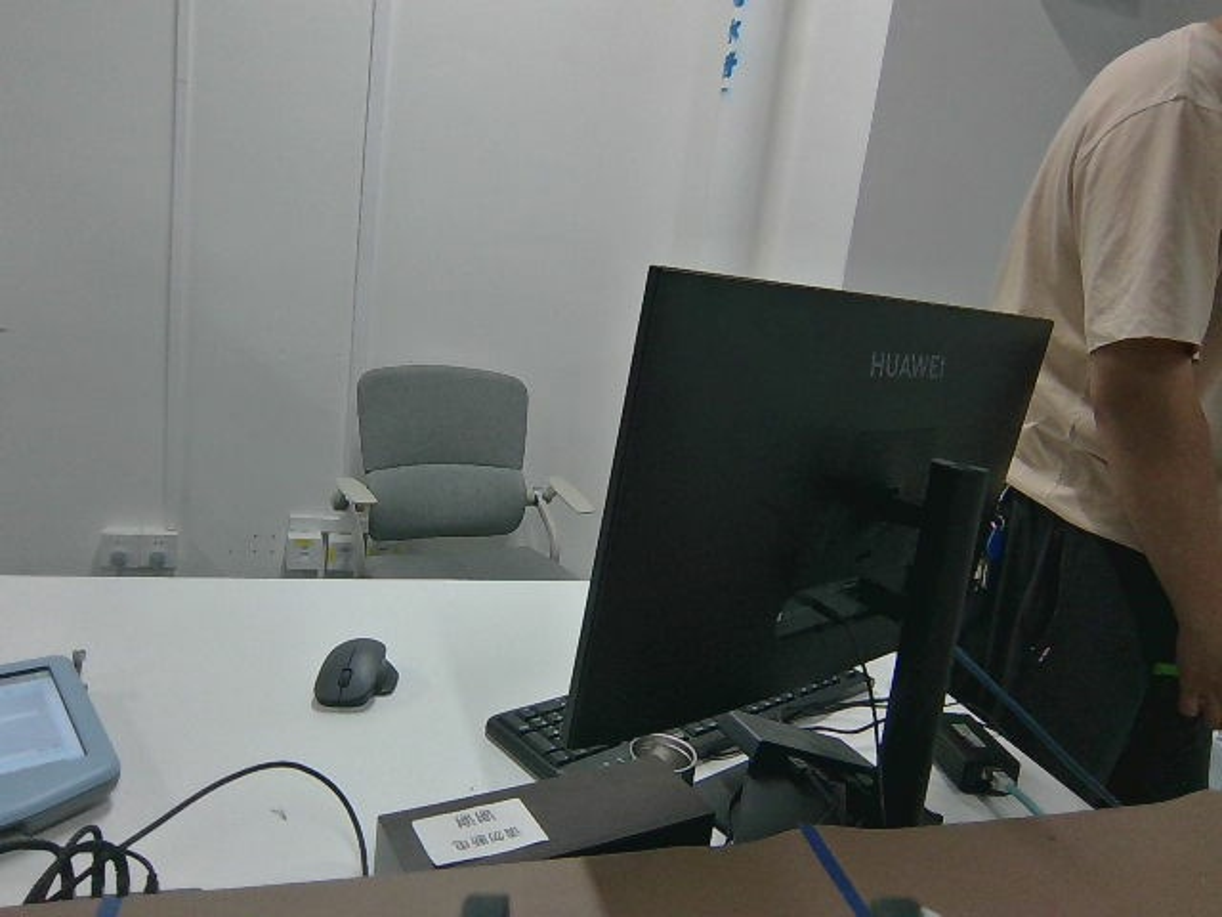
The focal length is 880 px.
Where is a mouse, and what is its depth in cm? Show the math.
Position in the image: (354, 673)
Endpoints: (319, 672), (398, 672)
Apparent size = 398 − 319 = 79 px
Physical size ≈ 7.7 cm
Distance from the camera = focal length × physical size / apparent size = 880 × 7.7 / 79 = 85.8 cm
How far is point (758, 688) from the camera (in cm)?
67.5
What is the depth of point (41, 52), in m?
1.931
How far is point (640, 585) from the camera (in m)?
0.565
